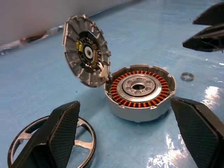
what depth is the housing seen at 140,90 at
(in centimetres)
Maybe 17.7 cm.
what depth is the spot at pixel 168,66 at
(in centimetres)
Maybe 26.0 cm.
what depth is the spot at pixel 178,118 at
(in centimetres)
Maybe 9.3 cm.
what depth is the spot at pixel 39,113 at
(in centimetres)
Maybe 21.0 cm.
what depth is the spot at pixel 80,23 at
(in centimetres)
Maybe 16.6 cm.
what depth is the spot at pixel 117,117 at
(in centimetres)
Maybe 18.8 cm.
